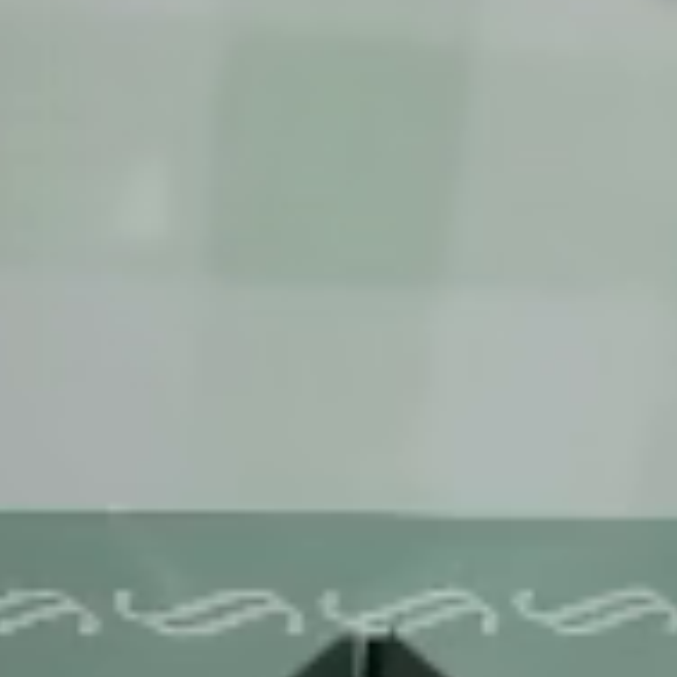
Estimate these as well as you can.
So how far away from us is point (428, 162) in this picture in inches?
around 10.9 in
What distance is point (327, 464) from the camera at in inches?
around 11.6 in
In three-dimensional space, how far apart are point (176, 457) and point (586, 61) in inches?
around 3.8 in
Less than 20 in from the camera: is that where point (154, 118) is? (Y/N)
Y
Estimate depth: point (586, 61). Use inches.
around 10.9 in
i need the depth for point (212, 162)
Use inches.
around 10.6 in
